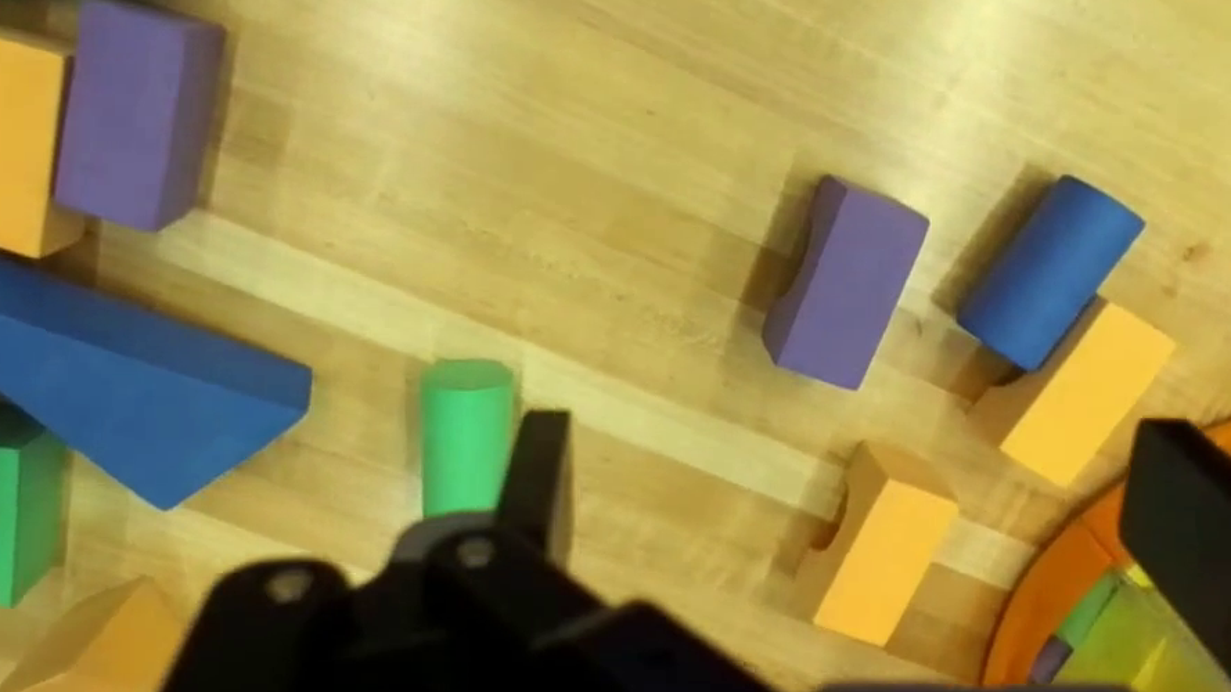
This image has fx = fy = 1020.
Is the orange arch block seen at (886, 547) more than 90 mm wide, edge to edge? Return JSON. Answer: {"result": false}
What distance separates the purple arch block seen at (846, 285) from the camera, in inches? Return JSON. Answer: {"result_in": 15.7}
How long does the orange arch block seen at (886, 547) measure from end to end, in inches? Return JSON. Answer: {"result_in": 3.3}
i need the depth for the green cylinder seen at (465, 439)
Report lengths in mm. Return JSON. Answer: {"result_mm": 409}
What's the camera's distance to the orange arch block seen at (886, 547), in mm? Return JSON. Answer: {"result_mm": 435}
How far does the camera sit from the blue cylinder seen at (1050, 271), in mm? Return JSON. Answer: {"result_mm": 407}
